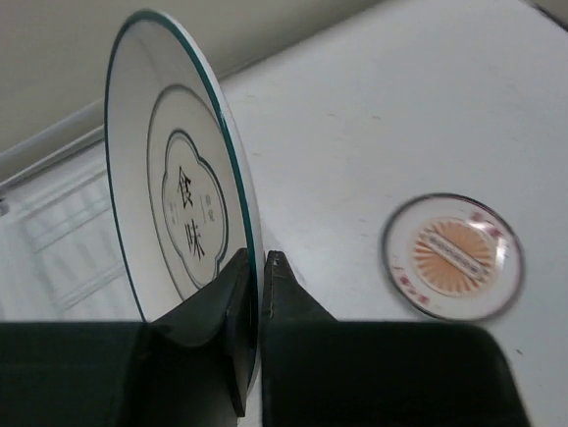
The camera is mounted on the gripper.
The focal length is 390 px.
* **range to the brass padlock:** no brass padlock visible
* **3D distance between the dish rack at pixel 58,242 and the surface at 92,336:** 63 centimeters
* **camera depth of the surface at 228,321:** 8 centimeters
